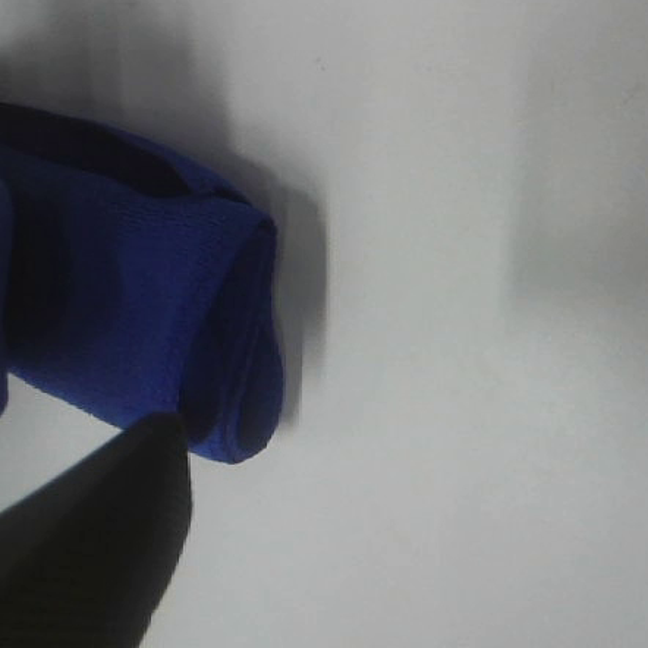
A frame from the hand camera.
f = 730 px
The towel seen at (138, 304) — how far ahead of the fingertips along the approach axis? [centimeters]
7cm forward.
